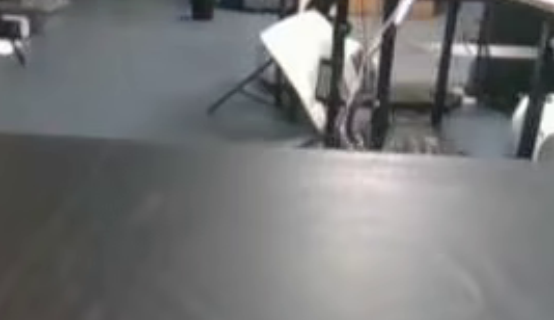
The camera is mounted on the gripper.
A string stretched from pixel (154, 21) to pixel (486, 296) would measure 5.46 m.
Pixel (486, 296) and pixel (154, 21) differ in depth, and the closer of them is pixel (486, 296).
From where the picture was taken, pixel (129, 90) is about 3.73 m away.
The camera is separated from pixel (121, 183) by 0.45 m.
